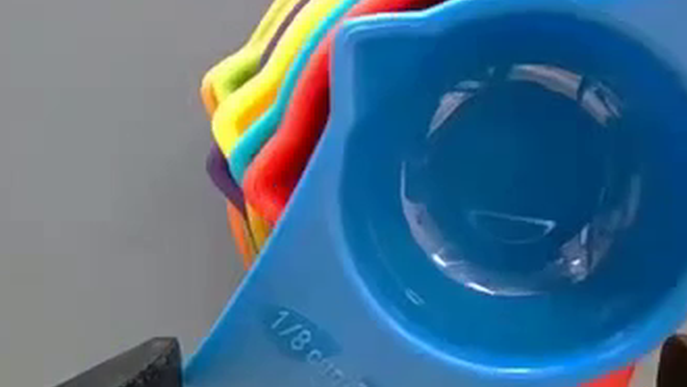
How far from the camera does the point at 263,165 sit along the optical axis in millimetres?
104

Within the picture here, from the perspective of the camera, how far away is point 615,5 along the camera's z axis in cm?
8.4

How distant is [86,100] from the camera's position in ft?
0.627

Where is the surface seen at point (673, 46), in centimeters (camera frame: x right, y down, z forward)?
(4.1, -1.8, 8.3)

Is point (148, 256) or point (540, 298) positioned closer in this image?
point (540, 298)

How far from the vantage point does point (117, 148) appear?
19.1cm

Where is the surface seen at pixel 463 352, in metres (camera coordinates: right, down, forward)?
(0.017, 0.023, 0.096)

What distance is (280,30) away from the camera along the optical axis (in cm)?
11.9

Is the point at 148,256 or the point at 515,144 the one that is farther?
the point at 148,256

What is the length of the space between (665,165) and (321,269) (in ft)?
0.164

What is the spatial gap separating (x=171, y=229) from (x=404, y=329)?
0.112m

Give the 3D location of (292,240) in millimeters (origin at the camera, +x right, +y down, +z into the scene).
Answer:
(-7, 7, 96)

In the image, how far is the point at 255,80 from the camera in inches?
4.41

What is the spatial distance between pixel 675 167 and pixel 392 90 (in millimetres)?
40

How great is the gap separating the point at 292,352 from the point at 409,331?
0.061 ft

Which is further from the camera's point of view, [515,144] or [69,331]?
[69,331]

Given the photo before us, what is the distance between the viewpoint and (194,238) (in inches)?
7.51

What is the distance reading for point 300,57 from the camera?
0.105 meters

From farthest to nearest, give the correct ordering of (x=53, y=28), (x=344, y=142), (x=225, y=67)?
(x=53, y=28) > (x=225, y=67) > (x=344, y=142)

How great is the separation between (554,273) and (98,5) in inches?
5.66

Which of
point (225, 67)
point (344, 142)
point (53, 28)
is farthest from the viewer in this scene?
point (53, 28)

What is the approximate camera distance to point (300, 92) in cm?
10.1

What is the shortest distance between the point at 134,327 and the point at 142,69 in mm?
73
